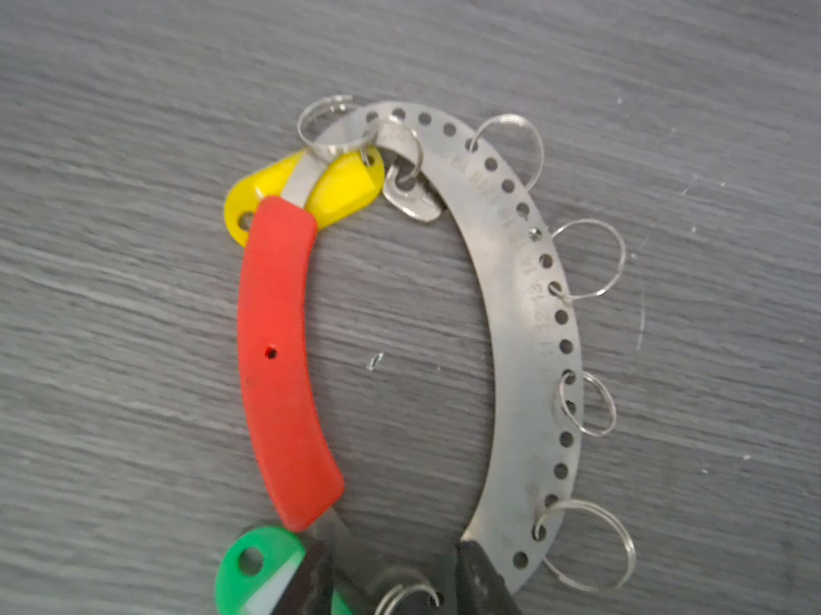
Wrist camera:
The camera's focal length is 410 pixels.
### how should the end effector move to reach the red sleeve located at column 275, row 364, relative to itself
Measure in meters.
Left 0.030 metres, then up 0.032 metres, then forward 0.028 metres

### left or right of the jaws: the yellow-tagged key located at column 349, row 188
Left

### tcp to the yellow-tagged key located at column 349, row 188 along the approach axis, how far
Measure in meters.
Approximately 0.064 metres

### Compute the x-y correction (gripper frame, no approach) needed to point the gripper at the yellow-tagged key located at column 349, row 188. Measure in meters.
Left 0.013 metres, then up 0.067 metres

